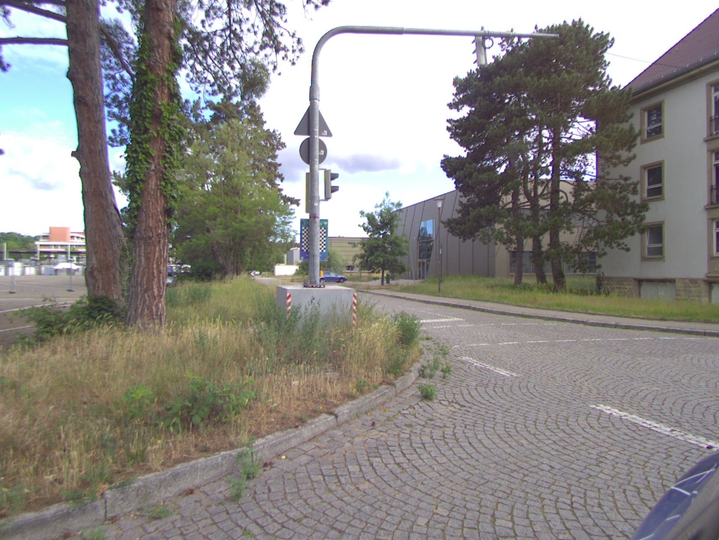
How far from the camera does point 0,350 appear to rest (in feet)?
22.5

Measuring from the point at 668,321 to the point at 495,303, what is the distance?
21.1 ft

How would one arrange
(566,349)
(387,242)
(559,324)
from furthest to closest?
(387,242)
(559,324)
(566,349)

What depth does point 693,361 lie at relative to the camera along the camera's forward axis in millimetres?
7666

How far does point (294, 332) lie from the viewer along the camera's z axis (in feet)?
21.0

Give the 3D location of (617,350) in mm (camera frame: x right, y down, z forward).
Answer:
(4676, 1402, 8603)

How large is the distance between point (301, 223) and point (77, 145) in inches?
172

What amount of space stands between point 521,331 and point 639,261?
22790 mm

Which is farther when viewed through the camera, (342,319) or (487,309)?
(487,309)

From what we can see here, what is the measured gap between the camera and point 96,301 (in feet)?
27.1

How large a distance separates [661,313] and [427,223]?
43475mm

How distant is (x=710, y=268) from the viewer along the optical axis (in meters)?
25.4

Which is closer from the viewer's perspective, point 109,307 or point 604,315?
point 109,307

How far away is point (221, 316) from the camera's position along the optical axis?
29.6 feet

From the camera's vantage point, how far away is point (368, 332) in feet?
26.8

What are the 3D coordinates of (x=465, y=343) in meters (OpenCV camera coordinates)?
(2.14, 1.44, 9.36)

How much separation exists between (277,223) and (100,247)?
2768 centimetres

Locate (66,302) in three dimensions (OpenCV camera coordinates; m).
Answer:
(-5.27, 0.56, 7.67)

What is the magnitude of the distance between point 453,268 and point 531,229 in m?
26.4

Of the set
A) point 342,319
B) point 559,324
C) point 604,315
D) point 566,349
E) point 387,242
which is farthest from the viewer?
point 387,242

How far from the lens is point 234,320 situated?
8.40m

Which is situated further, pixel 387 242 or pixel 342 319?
pixel 387 242

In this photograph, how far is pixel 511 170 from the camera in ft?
87.7
